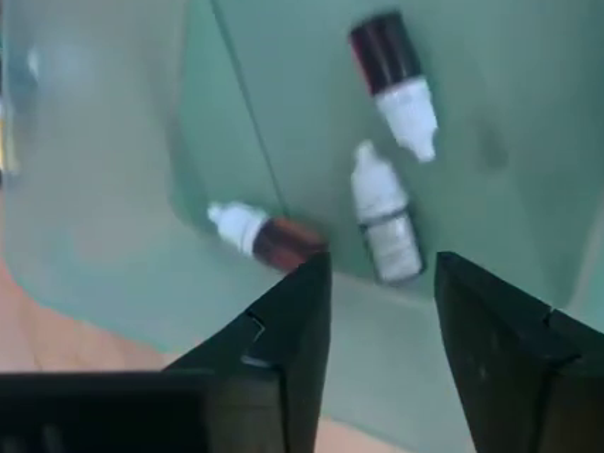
What lateral offset do the fingertips have to make up to be aligned with the white cap near (238, 224)?
a: 5.5 cm left
b: 5.5 cm right
a
